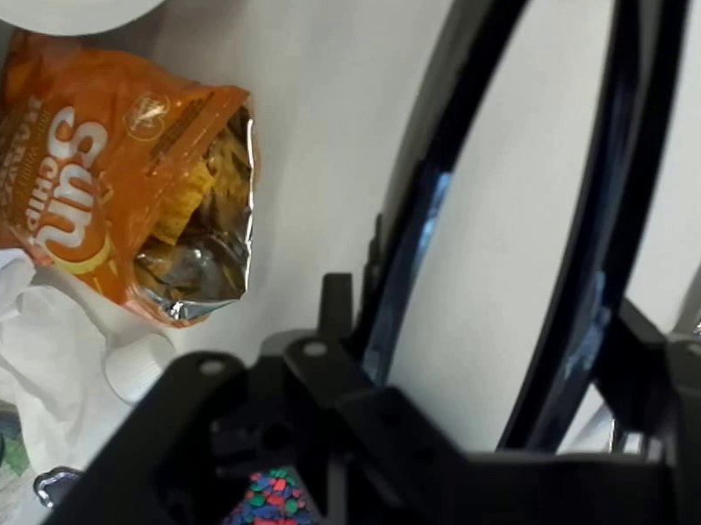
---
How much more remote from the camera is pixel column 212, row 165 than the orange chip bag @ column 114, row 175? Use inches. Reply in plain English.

Pixel column 212, row 165 is farther from the camera than the orange chip bag @ column 114, row 175 by 2.2 inches.

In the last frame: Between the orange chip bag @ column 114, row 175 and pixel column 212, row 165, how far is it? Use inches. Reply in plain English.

In the real scene, pixel column 212, row 165 and the orange chip bag @ column 114, row 175 are separated by 2.4 inches, point to point.

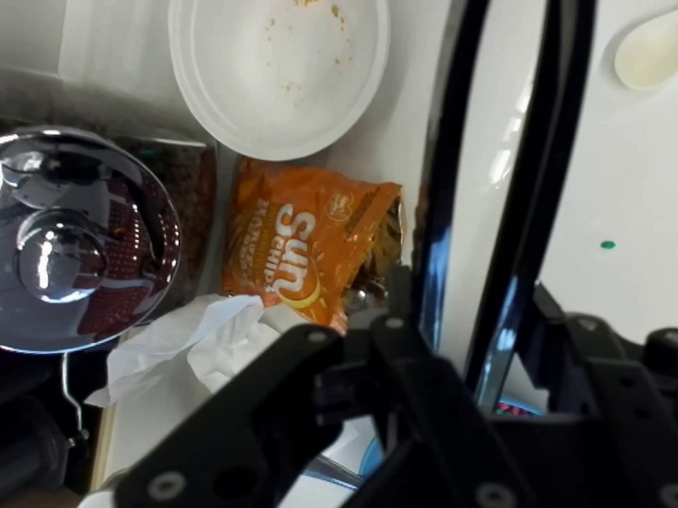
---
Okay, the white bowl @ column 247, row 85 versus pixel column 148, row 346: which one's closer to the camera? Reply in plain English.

In the depth comparison of the white bowl @ column 247, row 85 and pixel column 148, row 346, the closer one is pixel column 148, row 346.

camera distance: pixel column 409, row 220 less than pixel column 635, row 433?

Nope.

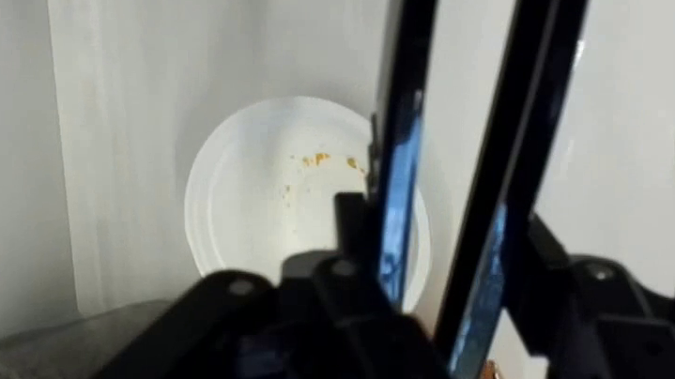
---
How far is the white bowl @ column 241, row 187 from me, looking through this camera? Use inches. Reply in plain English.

From the lens, the white bowl @ column 241, row 187 is about 17.4 inches away.

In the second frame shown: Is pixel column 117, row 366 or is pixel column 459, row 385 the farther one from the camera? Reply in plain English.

Ranking pixel column 117, row 366 and pixel column 459, row 385 by depth, the farther comes out as pixel column 117, row 366.

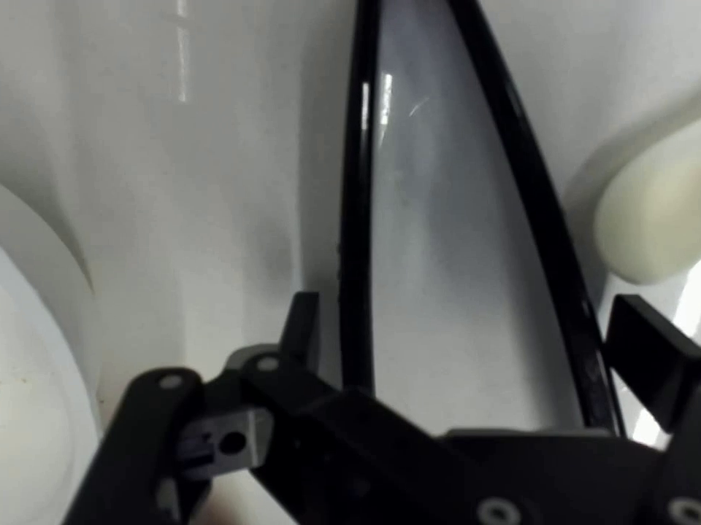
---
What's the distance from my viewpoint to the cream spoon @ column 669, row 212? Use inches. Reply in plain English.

Judging by eye, the cream spoon @ column 669, row 212 is 5.7 inches from the camera.

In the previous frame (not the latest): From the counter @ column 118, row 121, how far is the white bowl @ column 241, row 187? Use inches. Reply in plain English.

The actual distance between the counter @ column 118, row 121 and the white bowl @ column 241, row 187 is close to 4.8 inches.

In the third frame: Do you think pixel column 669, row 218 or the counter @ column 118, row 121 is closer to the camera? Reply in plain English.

Of pixel column 669, row 218 and the counter @ column 118, row 121, the camera is closer to pixel column 669, row 218.

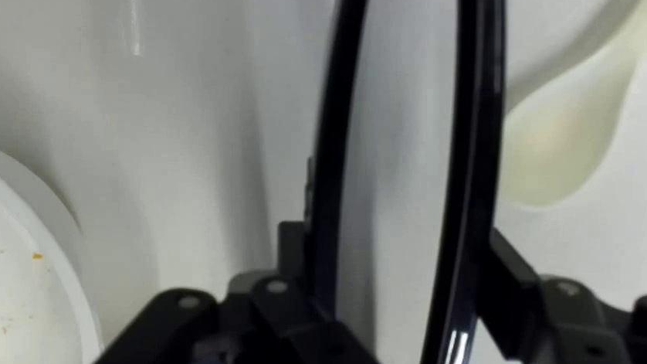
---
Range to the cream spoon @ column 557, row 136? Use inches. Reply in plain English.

Along the camera's viewing axis, the cream spoon @ column 557, row 136 is 7.5 inches out.

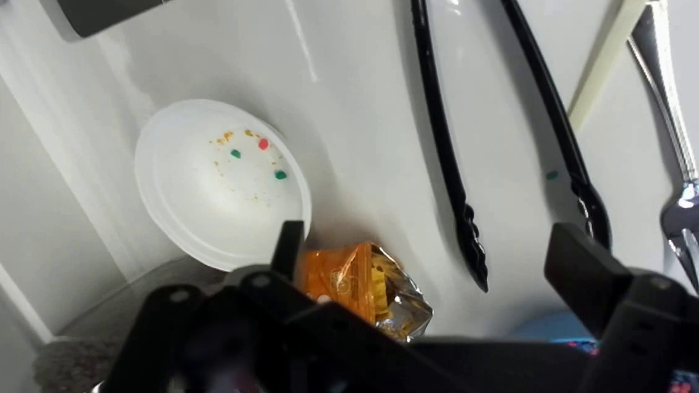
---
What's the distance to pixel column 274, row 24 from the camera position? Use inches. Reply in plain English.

Measured from the camera, pixel column 274, row 24 is 13.5 inches away.

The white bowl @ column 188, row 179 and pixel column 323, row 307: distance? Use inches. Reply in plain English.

In the real scene, the white bowl @ column 188, row 179 and pixel column 323, row 307 are separated by 13.5 inches, point to point.

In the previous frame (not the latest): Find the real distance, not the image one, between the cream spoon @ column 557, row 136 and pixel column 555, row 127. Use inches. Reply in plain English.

The real-world distance between the cream spoon @ column 557, row 136 and pixel column 555, row 127 is approximately 0.1 inches.

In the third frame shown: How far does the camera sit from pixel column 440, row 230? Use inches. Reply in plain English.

Pixel column 440, row 230 lies at roughly 16.7 inches from the camera.

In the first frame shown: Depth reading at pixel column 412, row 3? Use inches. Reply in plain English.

Pixel column 412, row 3 has a depth from the camera of 11.1 inches.

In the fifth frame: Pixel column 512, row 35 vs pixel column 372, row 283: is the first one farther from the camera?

Nope.

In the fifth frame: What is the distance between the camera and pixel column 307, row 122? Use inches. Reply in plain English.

Pixel column 307, row 122 lies at roughly 7.9 inches from the camera.

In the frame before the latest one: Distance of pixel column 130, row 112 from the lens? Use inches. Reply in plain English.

From where the picture was taken, pixel column 130, row 112 is about 8.1 inches away.

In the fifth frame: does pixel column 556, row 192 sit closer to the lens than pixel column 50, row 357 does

Yep.

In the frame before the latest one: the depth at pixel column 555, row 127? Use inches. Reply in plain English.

The depth of pixel column 555, row 127 is 7.5 inches.

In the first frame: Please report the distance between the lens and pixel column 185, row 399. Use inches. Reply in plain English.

Judging by eye, pixel column 185, row 399 is 4.2 inches from the camera.

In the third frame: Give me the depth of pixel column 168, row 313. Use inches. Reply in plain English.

Pixel column 168, row 313 sits 4.4 inches from the camera.

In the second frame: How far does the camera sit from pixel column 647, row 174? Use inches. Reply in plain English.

From where the picture was taken, pixel column 647, row 174 is about 12.5 inches away.

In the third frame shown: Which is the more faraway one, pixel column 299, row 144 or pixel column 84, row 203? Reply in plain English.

Comparing pixel column 84, row 203 and pixel column 299, row 144, the more distant object is pixel column 84, row 203.

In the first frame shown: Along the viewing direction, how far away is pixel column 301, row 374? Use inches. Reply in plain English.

Pixel column 301, row 374 appears at a camera distance of 4.5 inches.

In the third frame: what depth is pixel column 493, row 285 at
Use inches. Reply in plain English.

From the lens, pixel column 493, row 285 is about 6.0 inches away.

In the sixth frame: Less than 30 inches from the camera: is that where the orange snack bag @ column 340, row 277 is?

Yep.

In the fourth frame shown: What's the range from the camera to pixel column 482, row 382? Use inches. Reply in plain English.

Pixel column 482, row 382 has a depth from the camera of 7.1 inches.

